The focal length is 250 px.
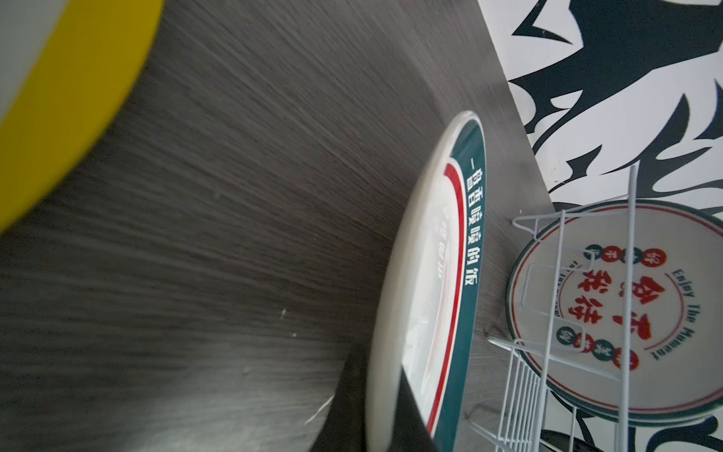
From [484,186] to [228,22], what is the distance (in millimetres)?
184

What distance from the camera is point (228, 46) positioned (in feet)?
0.304

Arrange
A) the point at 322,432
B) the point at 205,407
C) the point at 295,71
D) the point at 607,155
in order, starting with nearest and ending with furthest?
the point at 322,432, the point at 205,407, the point at 295,71, the point at 607,155

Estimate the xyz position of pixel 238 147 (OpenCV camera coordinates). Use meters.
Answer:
(-0.050, -0.025, 0.097)

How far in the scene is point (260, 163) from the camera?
0.103m

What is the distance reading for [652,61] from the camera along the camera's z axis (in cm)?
29.2

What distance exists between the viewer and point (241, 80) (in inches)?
3.81

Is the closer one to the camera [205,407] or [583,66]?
[205,407]

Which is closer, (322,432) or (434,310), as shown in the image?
(322,432)

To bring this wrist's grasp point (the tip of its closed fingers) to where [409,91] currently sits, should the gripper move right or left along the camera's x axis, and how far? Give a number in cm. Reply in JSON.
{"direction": "right", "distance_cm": 2.8}

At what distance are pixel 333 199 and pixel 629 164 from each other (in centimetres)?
58.4

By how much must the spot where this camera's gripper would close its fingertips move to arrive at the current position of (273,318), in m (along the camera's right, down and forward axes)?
(-0.041, -0.009, 0.014)

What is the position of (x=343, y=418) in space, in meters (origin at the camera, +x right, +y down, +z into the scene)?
(-0.007, 0.048, 0.065)

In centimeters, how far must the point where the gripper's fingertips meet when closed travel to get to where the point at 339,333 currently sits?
4.5

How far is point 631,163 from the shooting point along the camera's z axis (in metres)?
0.443

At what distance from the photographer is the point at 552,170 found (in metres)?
0.517

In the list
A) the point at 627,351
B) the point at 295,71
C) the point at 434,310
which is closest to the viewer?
the point at 295,71

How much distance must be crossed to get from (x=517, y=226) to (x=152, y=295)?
1.259 feet

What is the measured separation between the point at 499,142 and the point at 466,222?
167mm

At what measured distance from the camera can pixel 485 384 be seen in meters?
0.299

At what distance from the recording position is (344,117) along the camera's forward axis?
134mm

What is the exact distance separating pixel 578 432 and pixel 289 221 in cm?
81.3

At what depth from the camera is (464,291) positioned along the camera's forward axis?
0.213 m

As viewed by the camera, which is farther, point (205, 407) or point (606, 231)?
point (606, 231)

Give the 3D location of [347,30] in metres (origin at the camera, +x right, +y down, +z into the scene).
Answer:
(-0.011, -0.092, 0.133)

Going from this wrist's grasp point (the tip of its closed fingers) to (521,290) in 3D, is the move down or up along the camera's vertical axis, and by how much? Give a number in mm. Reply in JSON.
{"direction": "down", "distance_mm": 37}

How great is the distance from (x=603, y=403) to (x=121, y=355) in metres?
0.325
